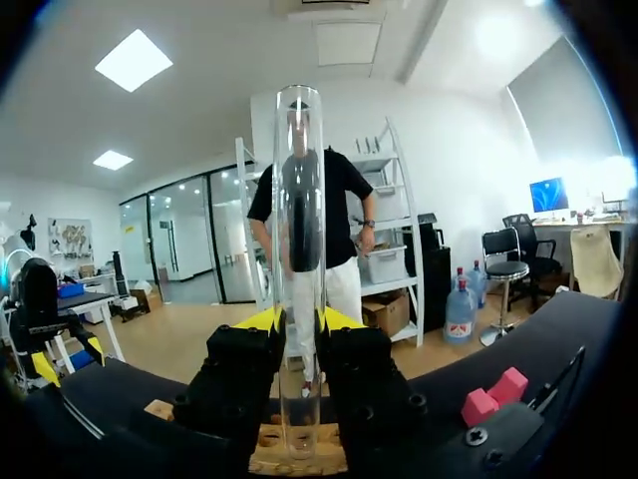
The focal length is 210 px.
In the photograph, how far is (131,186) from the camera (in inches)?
137.09

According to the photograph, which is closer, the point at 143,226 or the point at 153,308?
the point at 153,308

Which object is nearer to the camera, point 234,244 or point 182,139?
point 182,139

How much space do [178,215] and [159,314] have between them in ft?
6.333

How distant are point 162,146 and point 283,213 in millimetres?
3593

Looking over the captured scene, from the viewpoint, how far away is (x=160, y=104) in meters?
1.633

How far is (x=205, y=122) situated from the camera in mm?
2272

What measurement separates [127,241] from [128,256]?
0.339m

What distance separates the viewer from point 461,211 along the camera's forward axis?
165.5 cm

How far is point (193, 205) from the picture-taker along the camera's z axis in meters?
3.469

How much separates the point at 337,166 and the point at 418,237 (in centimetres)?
75.7

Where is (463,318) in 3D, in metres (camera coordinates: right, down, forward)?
(1.127, 0.621, 1.114)

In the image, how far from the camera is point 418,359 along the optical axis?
1.137 metres

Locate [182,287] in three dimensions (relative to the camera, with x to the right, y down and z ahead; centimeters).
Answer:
(-253.3, 113.4, 369.5)

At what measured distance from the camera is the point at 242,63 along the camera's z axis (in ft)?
4.582

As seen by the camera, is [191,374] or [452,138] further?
[452,138]

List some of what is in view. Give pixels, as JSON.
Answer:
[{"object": "rack", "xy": [267, 458]}, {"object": "clear glass test tube", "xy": [300, 250]}]

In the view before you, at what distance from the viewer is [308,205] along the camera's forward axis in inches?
3.81
